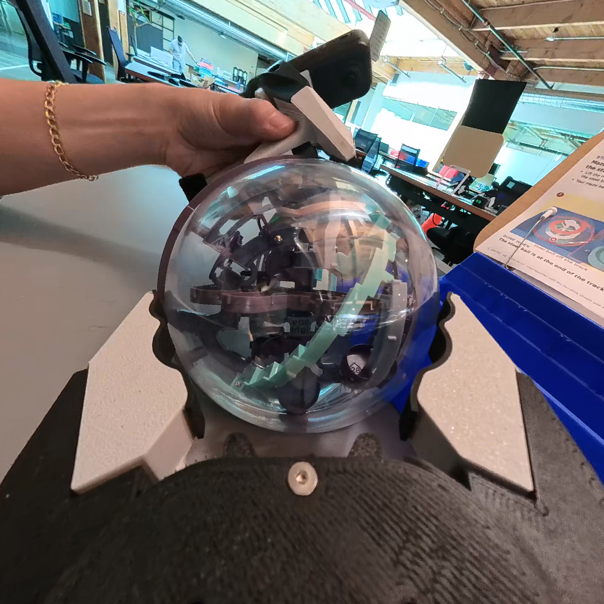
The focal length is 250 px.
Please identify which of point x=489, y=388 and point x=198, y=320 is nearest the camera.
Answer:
point x=489, y=388
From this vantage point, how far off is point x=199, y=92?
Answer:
~18.8 centimeters
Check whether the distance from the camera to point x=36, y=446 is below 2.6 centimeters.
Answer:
no
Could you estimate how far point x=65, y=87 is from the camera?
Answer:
~18.9 centimeters
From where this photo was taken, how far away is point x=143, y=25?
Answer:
~450.2 centimeters
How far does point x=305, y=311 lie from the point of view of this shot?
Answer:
~11.1 centimeters
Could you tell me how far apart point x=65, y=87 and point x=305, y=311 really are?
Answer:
~25.4 centimeters
